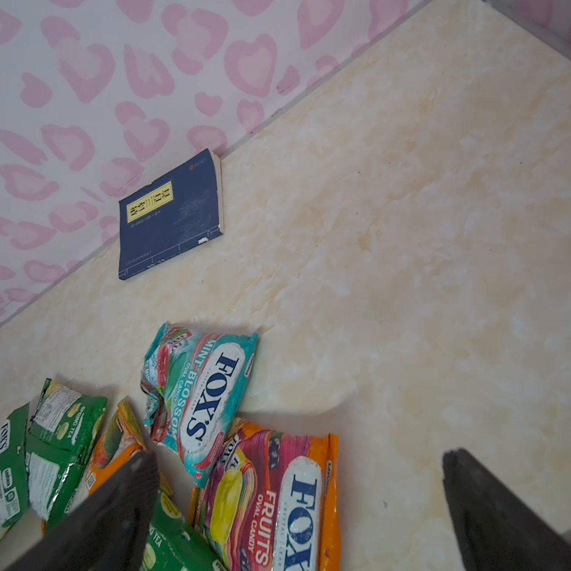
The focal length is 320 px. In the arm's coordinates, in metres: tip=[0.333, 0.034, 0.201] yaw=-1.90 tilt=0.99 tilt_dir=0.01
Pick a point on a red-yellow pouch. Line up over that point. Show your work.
Red-yellow pouch: pixel (273, 499)
Where the gripper would land: (404, 454)
Offset right in the picture ≈ -0.095 m
Offset up in the picture ≈ -0.029 m
Picture right, in the arm's axes = (cos(yaw), sin(yaw)) = (cos(-1.90), sin(-1.90)) = (-0.323, -0.946)
Picture up, in the arm's axes = (-sin(yaw), cos(yaw)) = (0.946, -0.323)
Move = offset right × picture right + offset up × picture up = -0.095 × (-0.323, -0.946) + (-0.029) × (0.946, -0.323) = (0.003, 0.099) m
Target = tip + move = (0.333, 0.034) + (0.003, 0.099) = (0.336, 0.133) m
Distance to move = √(0.003² + 0.099²) = 0.099 m
Lined up before moving (within 0.02 m)? 0.099 ≥ 0.02, so no
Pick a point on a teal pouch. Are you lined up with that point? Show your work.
Teal pouch: pixel (199, 395)
Where the gripper would land: (404, 454)
Offset right in the picture ≈ -0.172 m
Offset up in the picture ≈ 0.047 m
Picture right, in the arm's axes = (cos(yaw), sin(yaw)) = (cos(-1.90), sin(-1.90)) = (-0.323, -0.946)
Picture up, in the arm's axes = (-sin(yaw), cos(yaw)) = (0.946, -0.323)
Move = offset right × picture right + offset up × picture up = -0.172 × (-0.323, -0.946) + 0.047 × (0.946, -0.323) = (0.100, 0.148) m
Target = tip + move = (0.333, 0.034) + (0.100, 0.148) = (0.433, 0.182) m
Distance to move = √(0.100² + 0.148²) = 0.179 m
Lined up (within 0.02 m)? 0.179 ≥ 0.02, so no
